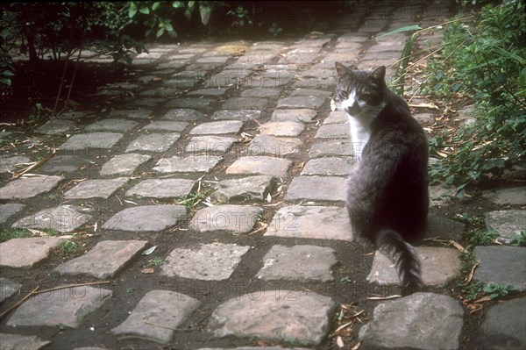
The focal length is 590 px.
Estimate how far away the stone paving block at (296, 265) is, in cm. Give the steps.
Opposite edges: (262, 261), (338, 262)
Actual size ≈ 35.6 cm
Size in pixels = √((338 - 262)² + (262 - 261)²) = 76 px
Depth = focal length × actual size / size in pixels = 590 × 35.6 / 76 = 276.4 cm
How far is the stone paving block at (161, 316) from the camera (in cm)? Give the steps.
Opposite edges: (112, 331), (199, 302)
Actual size ≈ 37.3 cm
Size in pixels = √((199 - 112)² + (331 - 302)²) = 92 px
Depth = focal length × actual size / size in pixels = 590 × 37.3 / 92 = 239.2 cm
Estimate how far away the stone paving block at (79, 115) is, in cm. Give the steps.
Opposite edges: (60, 115), (94, 114)
Actual size ≈ 29.8 cm
Size in pixels = √((94 - 60)² + (115 - 114)²) = 34 px
Depth = focal length × actual size / size in pixels = 590 × 29.8 / 34 = 517.1 cm
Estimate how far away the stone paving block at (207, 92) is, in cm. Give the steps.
Opposite edges: (188, 92), (225, 92)
Actual size ≈ 35.4 cm
Size in pixels = 225 - 188 = 37 px
Depth = focal length × actual size / size in pixels = 590 × 35.4 / 37 = 564.5 cm
